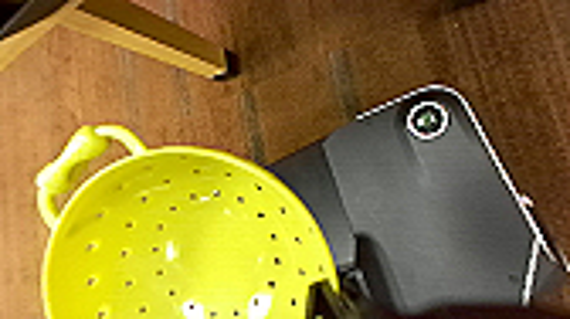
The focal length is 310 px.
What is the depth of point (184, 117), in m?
1.123
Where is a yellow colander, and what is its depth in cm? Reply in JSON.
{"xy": [188, 239], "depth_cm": 16.8}
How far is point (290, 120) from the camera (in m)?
0.891
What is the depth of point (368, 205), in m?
0.487
